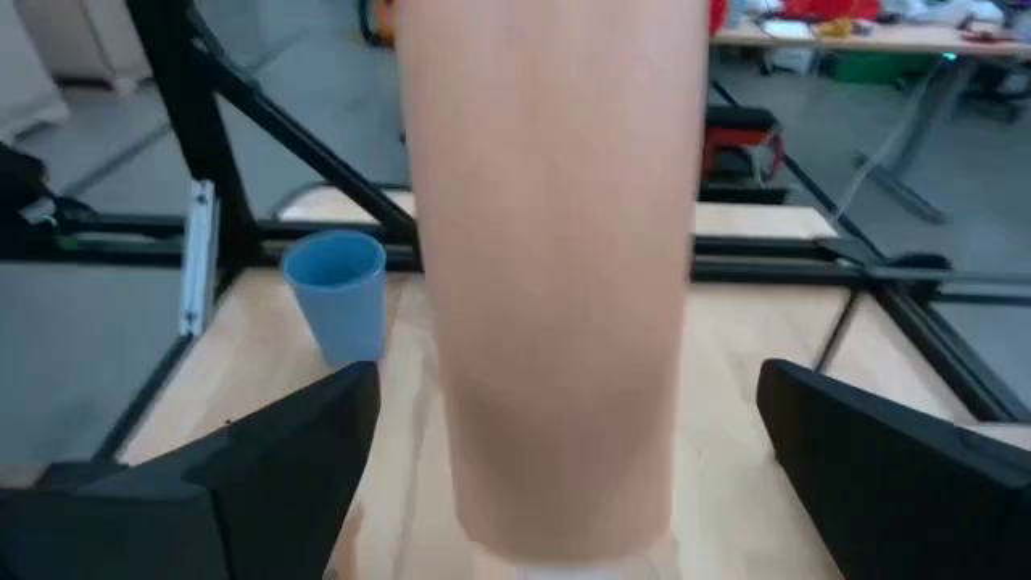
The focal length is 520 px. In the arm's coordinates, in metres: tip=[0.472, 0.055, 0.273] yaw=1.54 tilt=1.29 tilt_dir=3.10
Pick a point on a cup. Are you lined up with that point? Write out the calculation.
Cup: pixel (548, 242)
Going straight down, the gripper lands at: (566, 389)
Gap right in the picture: about -0.005 m
Gap up in the picture: about 0.012 m
Picture right, in the arm's axes = (cos(yaw), sin(yaw)) = (cos(1.54), sin(1.54)) = (0.031, 1.000)
Picture up, in the arm's axes = (-sin(yaw), cos(yaw)) = (-1.000, 0.031)
Move = gap right * picture right + gap up * picture up = -0.005 * (0.031, 1.000) + 0.012 * (-1.000, 0.031) = (-0.012, -0.005) m
Goal = tip + move = (0.472, 0.055) + (-0.012, -0.005) = (0.460, 0.050) m
Length of the move = sqrt((-0.012)^2 + (-0.005)^2) = 0.013 m
Lined up (within 0.02 m)? 0.013 < 0.02, so yes
